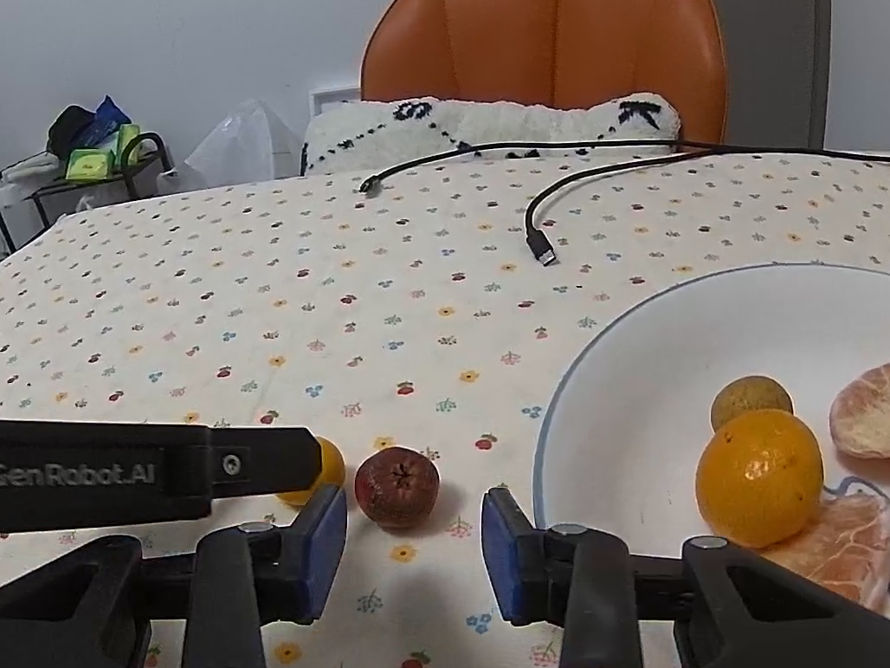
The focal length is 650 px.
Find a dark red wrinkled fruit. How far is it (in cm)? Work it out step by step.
Location: (396, 489)
Endpoints: (357, 468), (434, 507)
Size in the image = sqrt((434 - 357)**2 + (507 - 468)**2) = 86 px
Actual size ~ 2.7 cm
Depth = focal length * actual size / size in the image = 650 * 2.7 / 86 = 20.4 cm
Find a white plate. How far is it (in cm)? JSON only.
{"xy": [654, 379], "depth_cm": 20.5}
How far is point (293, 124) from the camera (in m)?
1.714
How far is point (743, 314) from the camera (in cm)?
21.7
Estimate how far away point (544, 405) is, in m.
0.240
